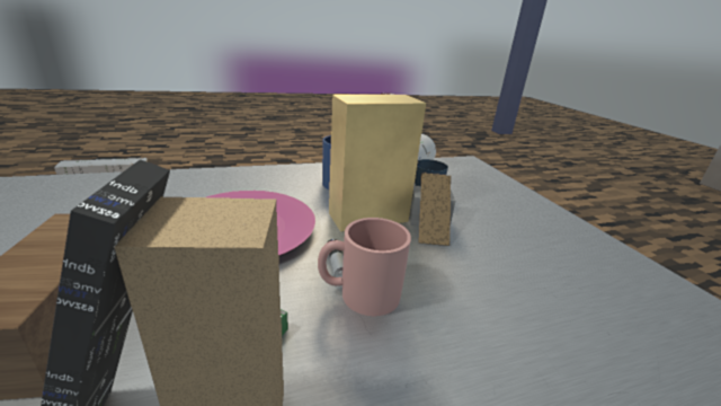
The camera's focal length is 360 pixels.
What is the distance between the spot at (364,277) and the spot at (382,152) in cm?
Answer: 20.8
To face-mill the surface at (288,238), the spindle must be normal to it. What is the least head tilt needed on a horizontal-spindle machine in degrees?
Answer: 75
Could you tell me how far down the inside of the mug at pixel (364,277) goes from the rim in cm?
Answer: 8.0
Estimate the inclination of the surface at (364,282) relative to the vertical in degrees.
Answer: 1
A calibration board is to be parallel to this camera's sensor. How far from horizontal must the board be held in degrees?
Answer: 63
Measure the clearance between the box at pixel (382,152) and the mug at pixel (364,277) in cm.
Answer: 10.9
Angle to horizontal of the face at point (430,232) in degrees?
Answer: 45
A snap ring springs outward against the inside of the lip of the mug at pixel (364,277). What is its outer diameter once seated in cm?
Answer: 6.4
